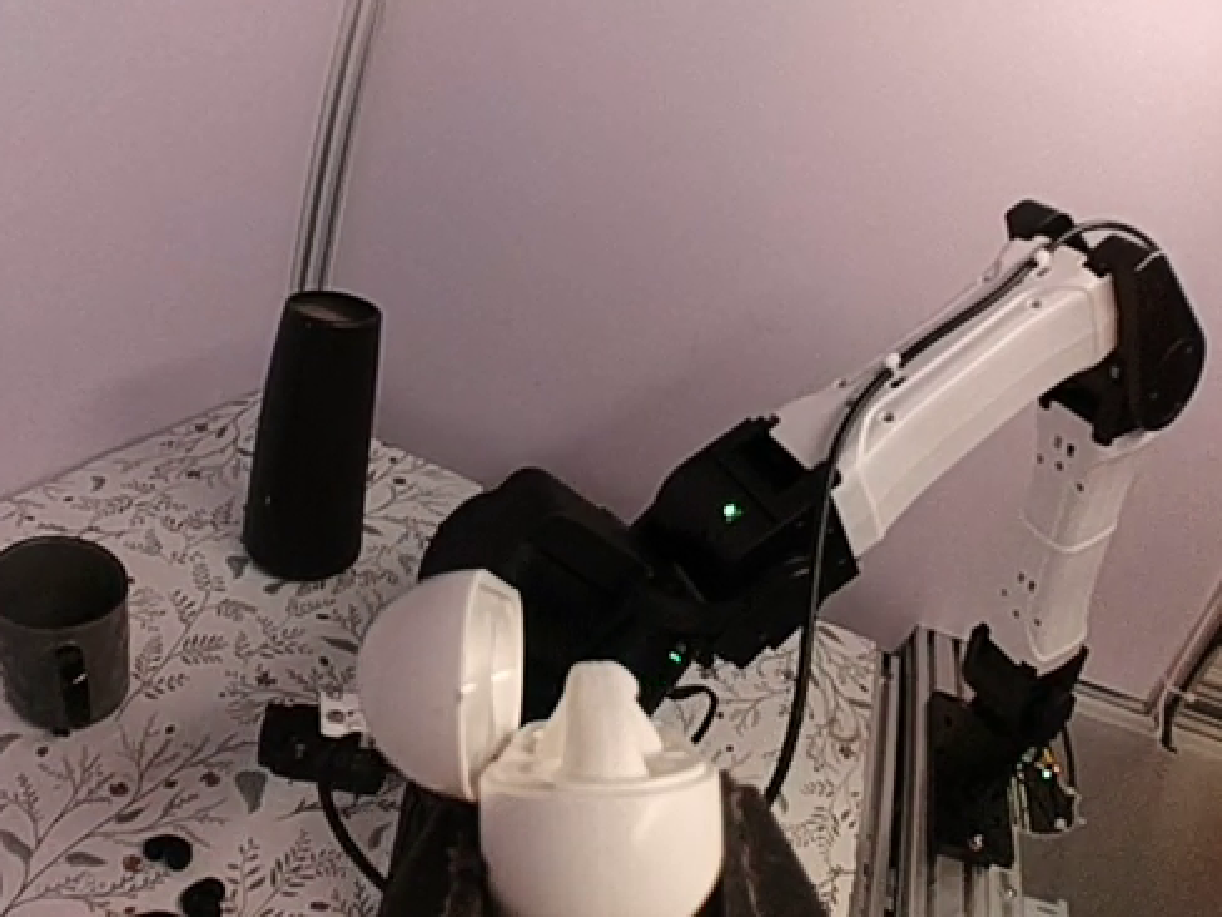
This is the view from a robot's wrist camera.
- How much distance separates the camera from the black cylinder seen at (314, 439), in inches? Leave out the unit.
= 23.2
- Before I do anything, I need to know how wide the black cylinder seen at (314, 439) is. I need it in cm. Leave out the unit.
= 8.3
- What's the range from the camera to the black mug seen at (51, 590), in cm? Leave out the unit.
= 44.8
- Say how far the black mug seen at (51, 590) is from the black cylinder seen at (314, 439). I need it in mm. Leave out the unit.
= 216
